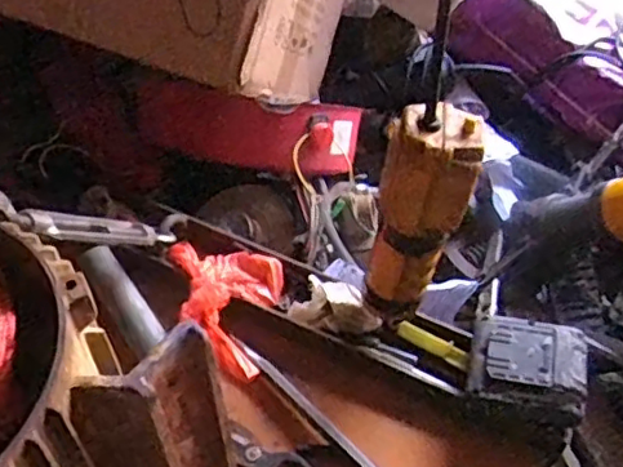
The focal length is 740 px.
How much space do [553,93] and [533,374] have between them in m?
0.519

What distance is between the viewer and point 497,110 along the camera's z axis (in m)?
1.065

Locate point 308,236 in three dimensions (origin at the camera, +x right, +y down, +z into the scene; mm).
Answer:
(-3, 3, 764)

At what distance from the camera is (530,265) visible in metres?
0.939

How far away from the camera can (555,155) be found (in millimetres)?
1031

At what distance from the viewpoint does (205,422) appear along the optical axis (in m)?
0.504

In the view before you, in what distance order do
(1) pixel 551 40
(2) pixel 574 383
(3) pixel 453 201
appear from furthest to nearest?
(1) pixel 551 40
(2) pixel 574 383
(3) pixel 453 201

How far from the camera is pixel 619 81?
962mm

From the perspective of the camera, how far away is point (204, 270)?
708mm

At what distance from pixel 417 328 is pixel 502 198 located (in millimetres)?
330

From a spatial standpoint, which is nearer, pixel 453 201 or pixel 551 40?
pixel 453 201

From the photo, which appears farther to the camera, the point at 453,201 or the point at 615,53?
the point at 615,53

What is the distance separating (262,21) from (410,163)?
0.278 metres

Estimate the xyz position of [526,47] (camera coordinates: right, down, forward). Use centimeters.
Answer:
(28.8, -24.9, 97.0)

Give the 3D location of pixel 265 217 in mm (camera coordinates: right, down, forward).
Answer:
(-53, -19, 850)

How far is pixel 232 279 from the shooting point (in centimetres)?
69.3

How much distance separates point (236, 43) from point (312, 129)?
129 mm

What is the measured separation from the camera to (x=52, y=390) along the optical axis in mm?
391

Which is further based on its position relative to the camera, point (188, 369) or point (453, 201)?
point (453, 201)

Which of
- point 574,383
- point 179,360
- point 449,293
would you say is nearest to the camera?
point 179,360

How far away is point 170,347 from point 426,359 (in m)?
0.301

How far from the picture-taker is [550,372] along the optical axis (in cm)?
57.8

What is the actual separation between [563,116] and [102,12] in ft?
1.995
